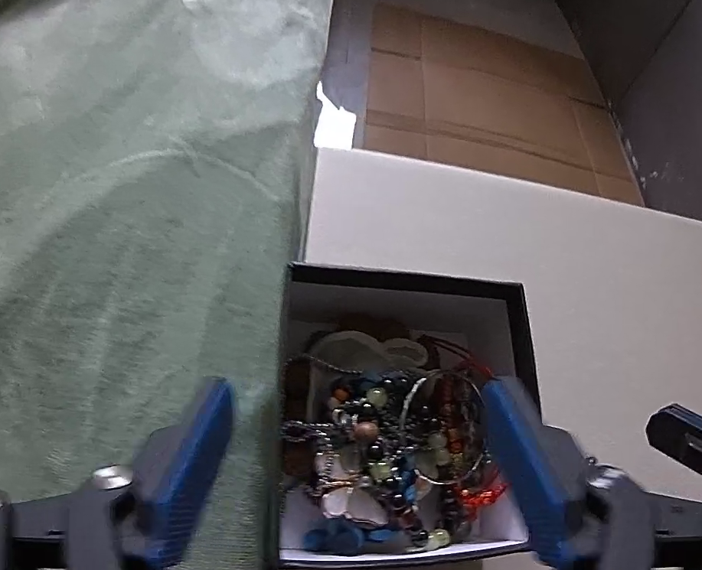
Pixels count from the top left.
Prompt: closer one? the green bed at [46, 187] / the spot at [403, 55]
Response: The green bed at [46, 187] is in front.

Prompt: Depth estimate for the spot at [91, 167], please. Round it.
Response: Its depth is about 25 centimeters.

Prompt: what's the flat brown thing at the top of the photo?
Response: a piece of cardboard

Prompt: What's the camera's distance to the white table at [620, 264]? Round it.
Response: About 29 centimeters.

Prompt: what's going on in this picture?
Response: a gripper with two blue-padded fingers is over an open box full of tangled beaded jewelry, with a green fabric-covered surface on the left and a white surface on the right.

